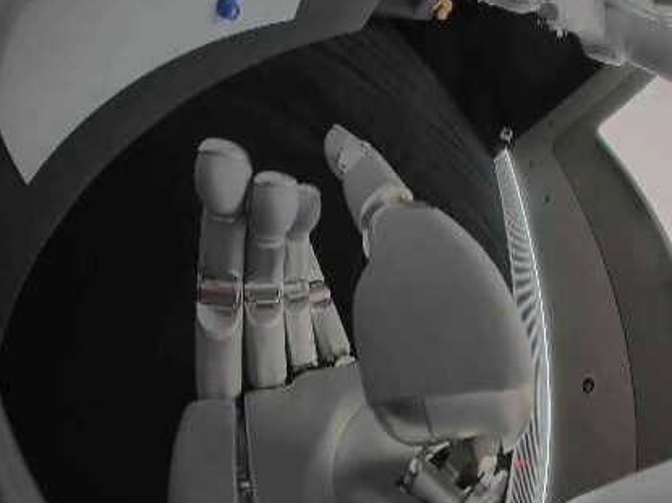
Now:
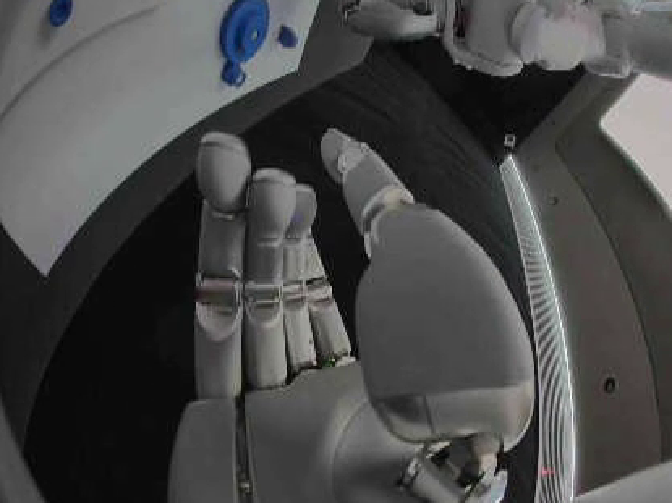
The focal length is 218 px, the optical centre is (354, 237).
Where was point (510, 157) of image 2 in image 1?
[506, 150]
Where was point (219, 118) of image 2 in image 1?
[212, 54]
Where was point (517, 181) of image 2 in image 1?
[510, 174]
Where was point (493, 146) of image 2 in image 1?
[489, 137]
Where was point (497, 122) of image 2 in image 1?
[495, 113]
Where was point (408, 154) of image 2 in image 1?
[403, 131]
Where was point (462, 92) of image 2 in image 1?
[462, 80]
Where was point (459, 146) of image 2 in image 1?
[455, 131]
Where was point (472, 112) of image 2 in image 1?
[471, 100]
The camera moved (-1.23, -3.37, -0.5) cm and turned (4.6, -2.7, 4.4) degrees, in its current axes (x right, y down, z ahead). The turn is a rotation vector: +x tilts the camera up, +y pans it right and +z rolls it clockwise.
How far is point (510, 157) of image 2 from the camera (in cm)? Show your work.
Match in image 1: (506, 150)
Lens distortion: too large to triangulate
Estimated depth ≈ 232.2 cm
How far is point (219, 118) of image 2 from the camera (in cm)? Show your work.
Match in image 1: (212, 54)
Lens distortion: too large to triangulate
Estimated depth ≈ 22.9 cm
